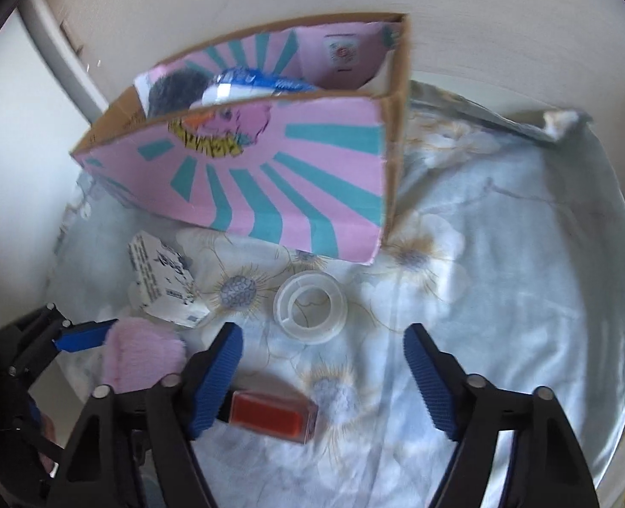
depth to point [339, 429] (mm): 120
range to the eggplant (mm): No eggplant in this image.
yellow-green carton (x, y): No yellow-green carton in this image.
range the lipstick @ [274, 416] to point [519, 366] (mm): 144
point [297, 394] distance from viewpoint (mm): 134
